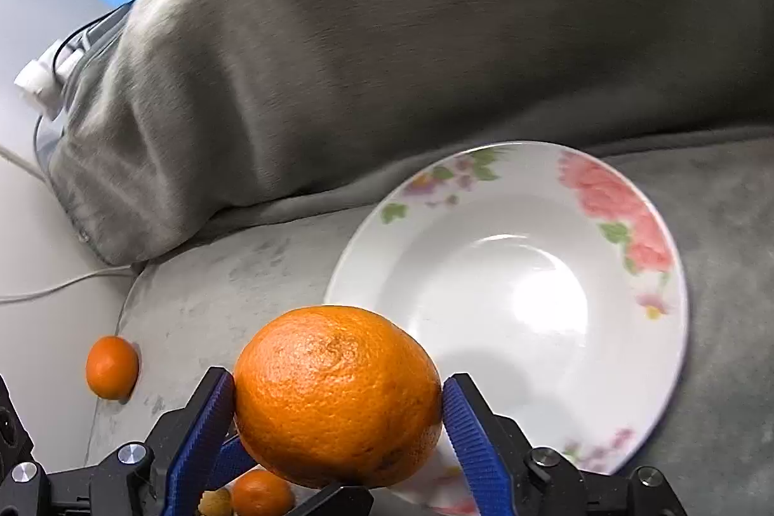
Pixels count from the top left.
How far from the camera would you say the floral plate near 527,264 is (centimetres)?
17.8 centimetres.
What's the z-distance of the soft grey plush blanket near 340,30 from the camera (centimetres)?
15.6 centimetres.
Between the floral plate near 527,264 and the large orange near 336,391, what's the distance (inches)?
5.1 inches.
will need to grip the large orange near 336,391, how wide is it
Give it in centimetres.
6.0 centimetres.
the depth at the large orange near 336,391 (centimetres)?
9.7 centimetres.
